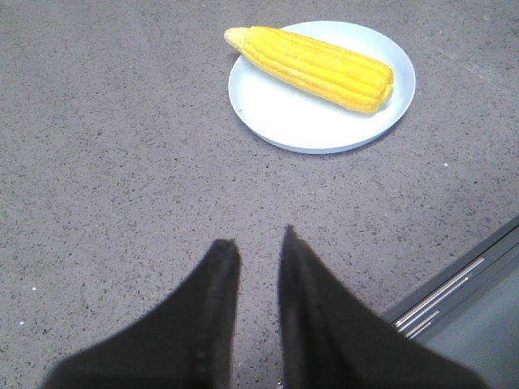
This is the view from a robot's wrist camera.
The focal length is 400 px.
Prompt: Along the camera's axes, how far is it from the plate at (293, 119) to the corn at (337, 74) in each of left/right, up/down and forward/back?
[A] right 3.9 centimeters; down 3.7 centimeters; back 2.4 centimeters [B] right 3.9 centimeters; up 3.7 centimeters; back 2.4 centimeters [C] left 3.9 centimeters; down 3.7 centimeters; back 2.4 centimeters [D] left 3.9 centimeters; up 3.7 centimeters; back 2.4 centimeters
Response: B

Prompt: I need to know whether the corn at (337, 74) is narrow enough for fingers that open to 7 centimeters. Is it?
[A] Yes [B] No
Response: A

